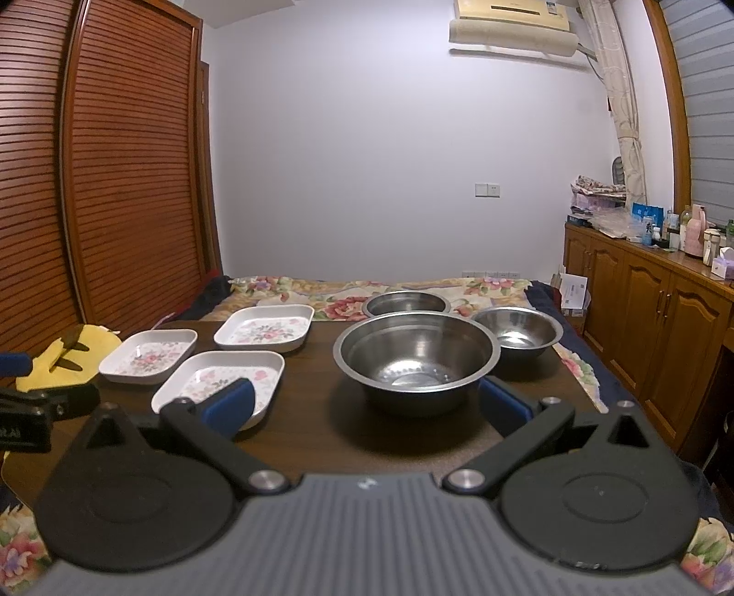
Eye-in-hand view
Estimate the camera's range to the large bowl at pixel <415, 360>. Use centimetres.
Around 40.8 centimetres.
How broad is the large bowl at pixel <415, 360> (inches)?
5.8 inches, roughly.
